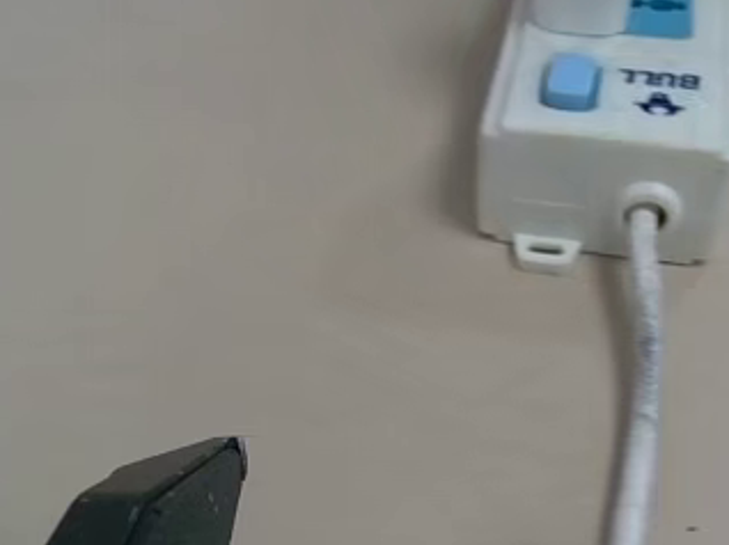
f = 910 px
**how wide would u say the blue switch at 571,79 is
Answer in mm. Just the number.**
12

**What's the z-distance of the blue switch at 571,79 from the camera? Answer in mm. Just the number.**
196

